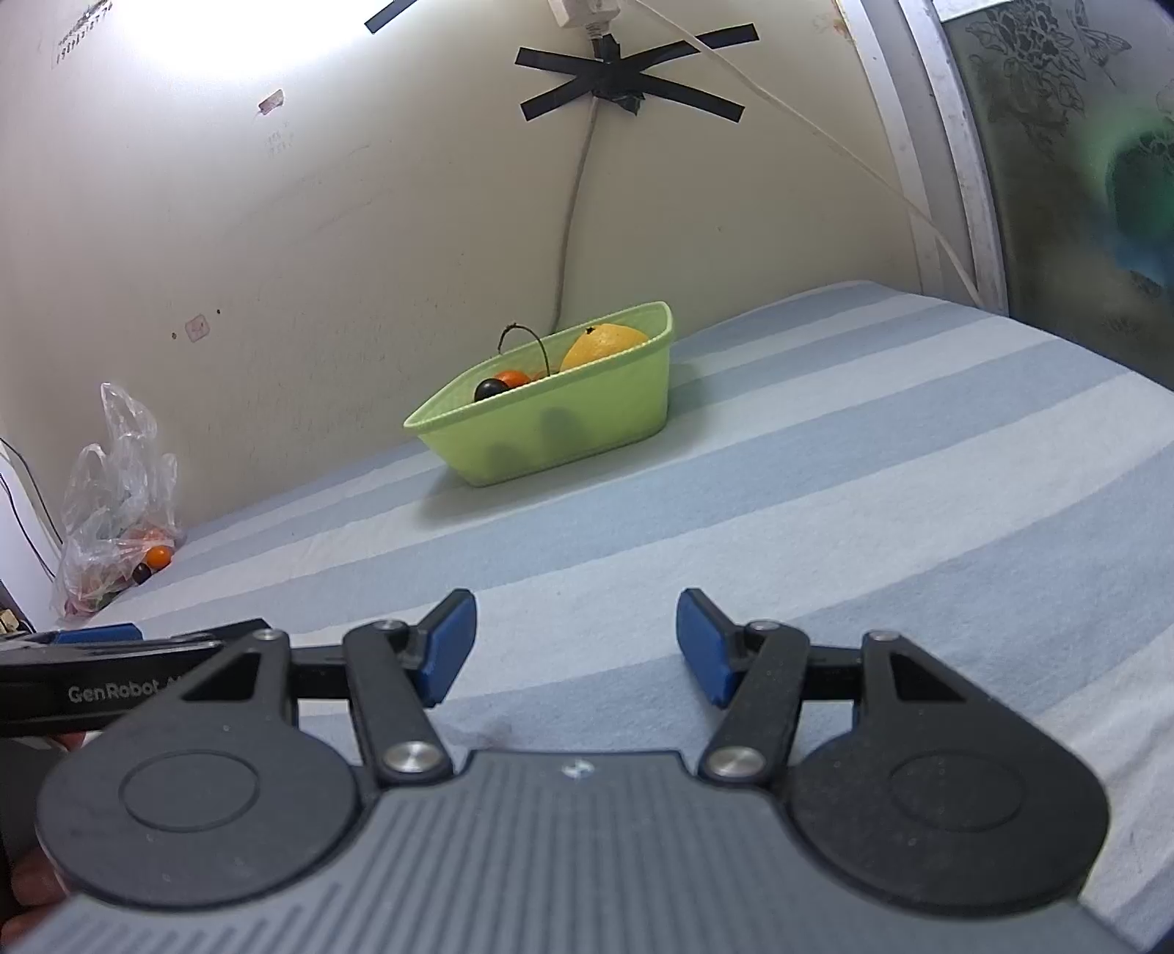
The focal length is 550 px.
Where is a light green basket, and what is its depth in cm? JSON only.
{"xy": [609, 402], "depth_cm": 28.5}
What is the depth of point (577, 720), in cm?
14.8
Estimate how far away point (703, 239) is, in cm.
45.0
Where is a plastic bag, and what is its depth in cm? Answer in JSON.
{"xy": [119, 494], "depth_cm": 48.0}
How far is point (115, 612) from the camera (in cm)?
41.0
